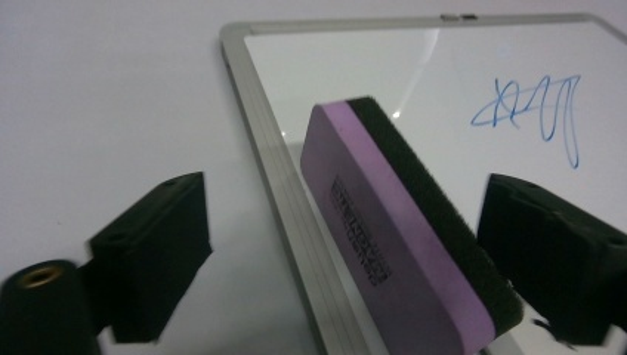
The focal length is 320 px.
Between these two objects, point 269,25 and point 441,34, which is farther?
point 441,34

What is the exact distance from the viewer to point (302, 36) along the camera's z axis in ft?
0.864

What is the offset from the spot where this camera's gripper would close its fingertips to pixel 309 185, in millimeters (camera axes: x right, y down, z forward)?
(-12, -3, 60)

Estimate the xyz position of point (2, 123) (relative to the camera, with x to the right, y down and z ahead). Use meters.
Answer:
(-0.174, -0.030, 0.178)

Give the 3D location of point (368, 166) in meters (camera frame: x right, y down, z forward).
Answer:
(0.022, -0.004, 0.125)

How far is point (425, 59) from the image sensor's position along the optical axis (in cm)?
27.3

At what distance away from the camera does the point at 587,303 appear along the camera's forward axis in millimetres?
64

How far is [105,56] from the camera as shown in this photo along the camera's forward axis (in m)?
0.224

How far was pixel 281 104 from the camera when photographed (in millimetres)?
213

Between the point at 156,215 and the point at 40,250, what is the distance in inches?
4.42

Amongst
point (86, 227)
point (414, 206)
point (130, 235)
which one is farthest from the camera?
point (86, 227)

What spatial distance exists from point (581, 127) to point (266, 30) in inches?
10.36

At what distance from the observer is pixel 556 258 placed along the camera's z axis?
0.228ft

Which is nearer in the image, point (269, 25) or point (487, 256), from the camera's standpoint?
point (487, 256)

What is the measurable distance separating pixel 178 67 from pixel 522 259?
232 millimetres

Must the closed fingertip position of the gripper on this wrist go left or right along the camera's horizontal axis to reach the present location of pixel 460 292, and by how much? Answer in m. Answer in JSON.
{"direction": "right", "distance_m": 0.036}

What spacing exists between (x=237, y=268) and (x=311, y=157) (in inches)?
2.54

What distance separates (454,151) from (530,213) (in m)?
0.146

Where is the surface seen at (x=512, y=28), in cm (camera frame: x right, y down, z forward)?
(20.9, -15.7, 33.5)

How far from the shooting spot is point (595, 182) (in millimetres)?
218

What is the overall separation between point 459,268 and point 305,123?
0.135 metres

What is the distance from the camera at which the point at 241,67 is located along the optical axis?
0.744 feet

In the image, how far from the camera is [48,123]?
0.183m

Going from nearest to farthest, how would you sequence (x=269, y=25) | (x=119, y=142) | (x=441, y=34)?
(x=119, y=142)
(x=269, y=25)
(x=441, y=34)

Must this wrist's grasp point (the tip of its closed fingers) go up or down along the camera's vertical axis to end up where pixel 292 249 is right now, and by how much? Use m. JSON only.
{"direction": "down", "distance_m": 0.026}

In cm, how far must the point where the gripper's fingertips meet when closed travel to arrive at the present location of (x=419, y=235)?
3.0

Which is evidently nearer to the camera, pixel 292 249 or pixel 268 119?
pixel 292 249
